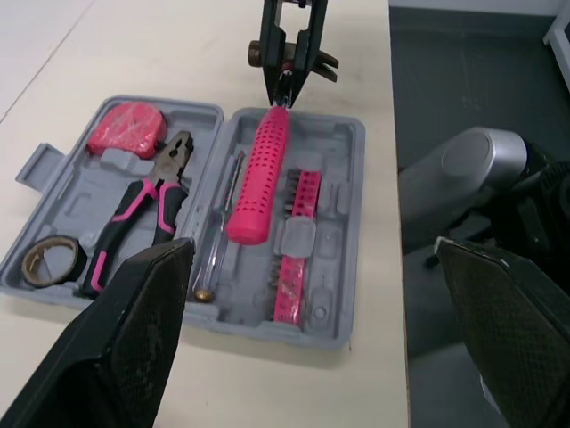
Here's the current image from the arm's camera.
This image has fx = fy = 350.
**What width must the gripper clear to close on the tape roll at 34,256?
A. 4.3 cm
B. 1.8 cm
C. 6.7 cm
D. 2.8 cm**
A

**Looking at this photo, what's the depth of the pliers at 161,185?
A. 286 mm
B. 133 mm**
A

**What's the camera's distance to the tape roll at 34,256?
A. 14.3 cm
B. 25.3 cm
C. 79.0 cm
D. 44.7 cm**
B

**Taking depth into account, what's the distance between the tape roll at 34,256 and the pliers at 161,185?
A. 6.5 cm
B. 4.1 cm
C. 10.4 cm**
C

